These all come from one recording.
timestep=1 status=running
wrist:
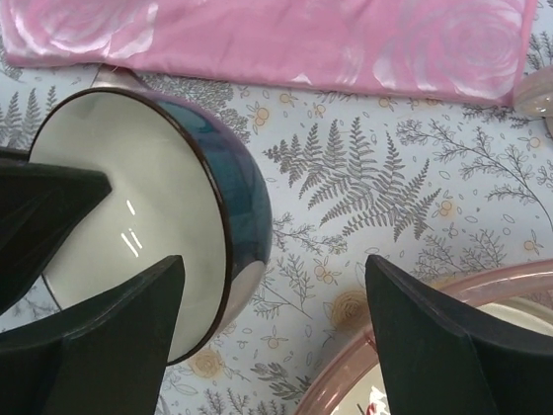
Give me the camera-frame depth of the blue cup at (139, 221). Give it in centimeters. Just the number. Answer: 20.0
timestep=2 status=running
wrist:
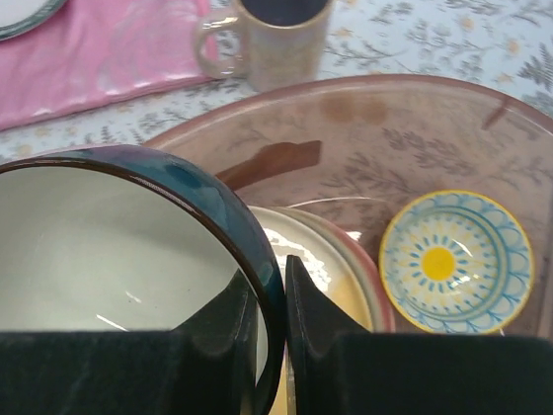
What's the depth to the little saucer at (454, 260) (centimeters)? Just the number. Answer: 35.8
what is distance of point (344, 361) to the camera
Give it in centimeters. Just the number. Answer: 3.2
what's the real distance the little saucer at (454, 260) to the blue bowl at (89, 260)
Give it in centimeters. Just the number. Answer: 31.9
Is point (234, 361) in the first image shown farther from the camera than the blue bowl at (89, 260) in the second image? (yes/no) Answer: Yes
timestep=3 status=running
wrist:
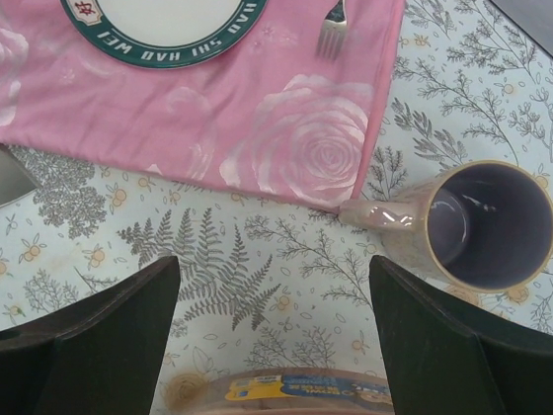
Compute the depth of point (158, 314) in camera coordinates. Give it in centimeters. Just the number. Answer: 12.3
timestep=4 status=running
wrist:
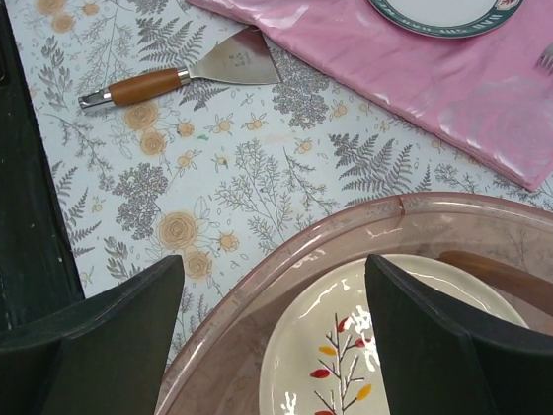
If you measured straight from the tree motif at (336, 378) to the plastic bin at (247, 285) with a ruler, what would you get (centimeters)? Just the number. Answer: 11.7
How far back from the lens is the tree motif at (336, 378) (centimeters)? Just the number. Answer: 28.1
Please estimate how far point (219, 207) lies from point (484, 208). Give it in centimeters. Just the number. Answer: 25.3
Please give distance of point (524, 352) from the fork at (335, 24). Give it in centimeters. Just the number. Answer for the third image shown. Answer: 36.6
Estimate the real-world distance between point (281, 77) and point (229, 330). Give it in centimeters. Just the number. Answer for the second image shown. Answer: 34.0
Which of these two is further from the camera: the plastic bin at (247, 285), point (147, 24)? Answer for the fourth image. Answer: point (147, 24)
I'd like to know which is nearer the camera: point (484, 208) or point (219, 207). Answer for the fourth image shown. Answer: point (484, 208)
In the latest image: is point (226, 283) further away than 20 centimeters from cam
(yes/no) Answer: Yes
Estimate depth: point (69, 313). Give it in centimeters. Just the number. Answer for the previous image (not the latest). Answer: 8.8
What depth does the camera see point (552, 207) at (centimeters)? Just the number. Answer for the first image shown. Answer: 33.1
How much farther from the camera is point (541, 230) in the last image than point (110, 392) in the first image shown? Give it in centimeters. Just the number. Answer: 14.2
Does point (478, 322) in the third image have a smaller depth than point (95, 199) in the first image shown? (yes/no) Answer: Yes
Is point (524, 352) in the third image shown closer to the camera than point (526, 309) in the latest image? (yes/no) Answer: Yes
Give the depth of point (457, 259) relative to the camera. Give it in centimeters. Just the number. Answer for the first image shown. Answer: 33.6
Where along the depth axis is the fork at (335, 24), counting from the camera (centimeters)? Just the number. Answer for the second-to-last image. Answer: 36.6
